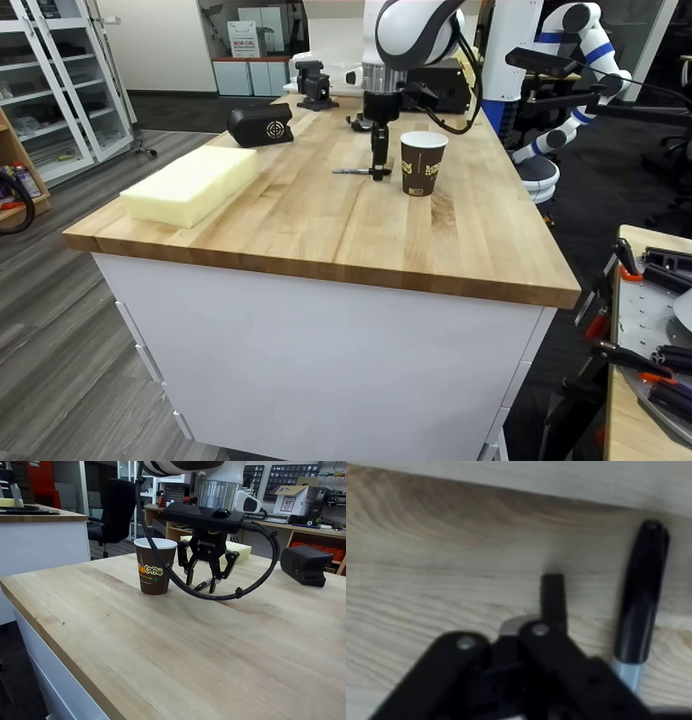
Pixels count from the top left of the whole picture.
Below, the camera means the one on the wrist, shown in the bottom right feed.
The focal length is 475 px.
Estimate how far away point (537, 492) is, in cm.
15.3
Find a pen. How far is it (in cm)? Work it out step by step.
Location: (636, 631)
Endpoints: (620, 602), (657, 609)
Apparent size = sqrt((657 - 620)^2 + (609 - 602)^2) = 38 px
Physical size: about 1.3 cm
Distance from the camera = focal length * physical size / apparent size = 475 * 1.3 / 38 = 16.2 cm
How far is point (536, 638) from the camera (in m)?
0.12
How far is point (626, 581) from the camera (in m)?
0.16
